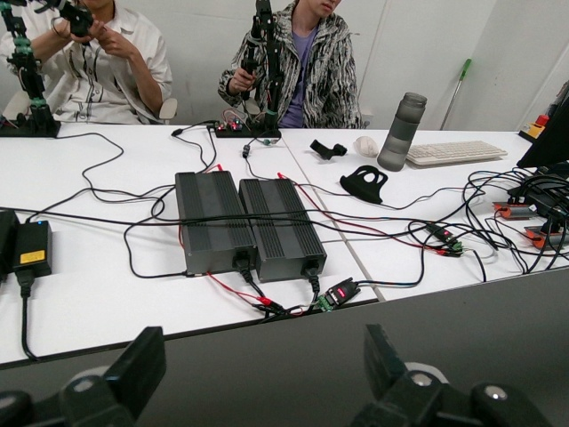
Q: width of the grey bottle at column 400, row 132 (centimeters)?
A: 6.9 centimeters
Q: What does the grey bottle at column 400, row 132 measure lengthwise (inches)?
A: 8.6 inches
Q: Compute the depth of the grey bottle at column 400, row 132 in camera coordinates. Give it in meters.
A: 0.956 meters
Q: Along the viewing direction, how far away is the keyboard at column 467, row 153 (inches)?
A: 46.0 inches
